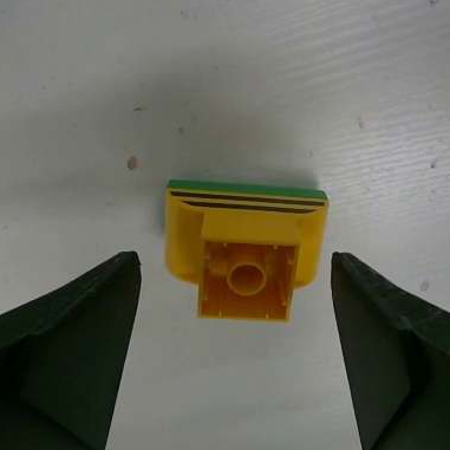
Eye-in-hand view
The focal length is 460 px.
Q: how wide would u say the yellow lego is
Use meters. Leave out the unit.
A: 0.057
